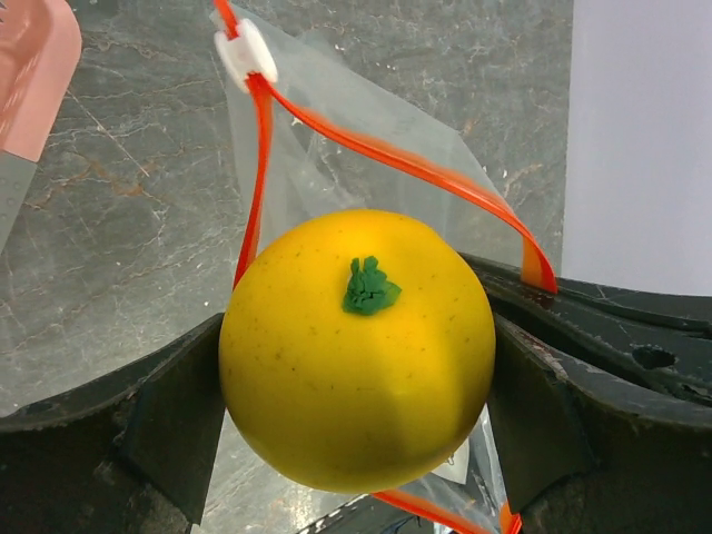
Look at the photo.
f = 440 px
Operator: How much distance separates the camera from point 566,383? A rough figure will do.
Robot: Roughly 9 cm
Operator: Tell me how far into the scene point 294,348 sits, measured from the camera. A rough figure will do.
Robot: Roughly 10 cm
Operator: For this image, is the camera closer to point 98,181 or not, when compared with point 190,358? (yes/no)
Robot: No
Operator: camera distance: point 297,16 less than point 135,467? (yes/no)
Robot: No
Operator: What's the distance from my viewpoint to point 543,454? A rough figure will do.
Robot: Roughly 10 cm
Operator: Roughly how far is point 566,383 from point 543,454 in the actual scene? A rough figure will do.
Robot: Roughly 2 cm
